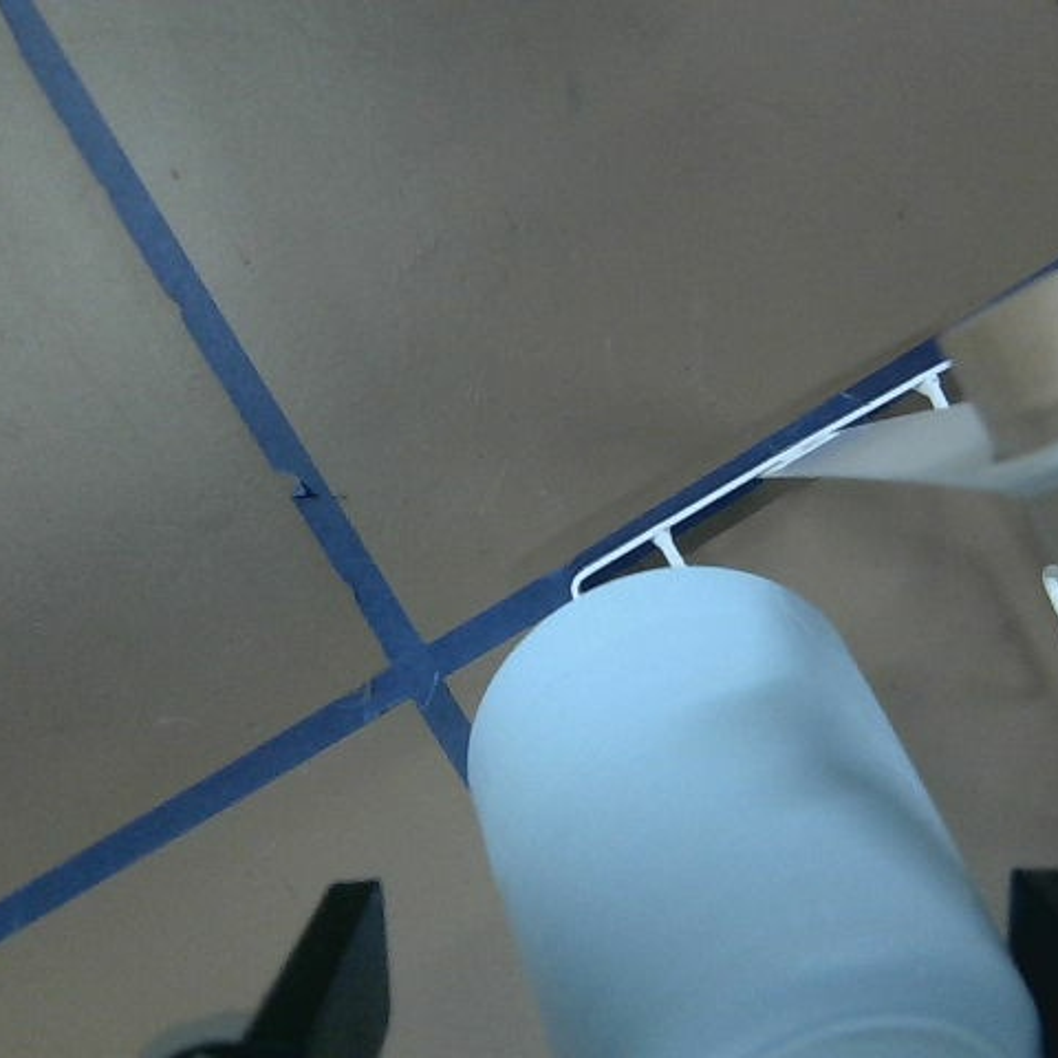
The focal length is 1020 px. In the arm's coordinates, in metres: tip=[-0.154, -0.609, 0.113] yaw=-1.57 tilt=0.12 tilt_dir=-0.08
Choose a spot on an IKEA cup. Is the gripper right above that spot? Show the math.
IKEA cup: at (741, 860)
Where the gripper would land: (691, 901)
Error right in the image ≈ 0.004 m
Error up in the image ≈ 0.017 m
Image right, in the arm's axes = (cos(yaw), sin(yaw)) = (cos(-1.57), sin(-1.57)) = (0.001, -1.000)
Image up, in the arm's axes = (-sin(yaw), cos(yaw)) = (1.000, 0.001)
Move = error right × image right + error up × image up = 0.004 × (0.001, -1.000) + 0.017 × (1.000, 0.001) = (0.017, -0.004) m
New position = tip + move = (-0.154, -0.609) + (0.017, -0.004) = (-0.137, -0.613) m
Distance to move = √(0.017² + (-0.004)²) = 0.017 m
Lined up (within 0.02 m)? 0.017 < 0.02, so yes
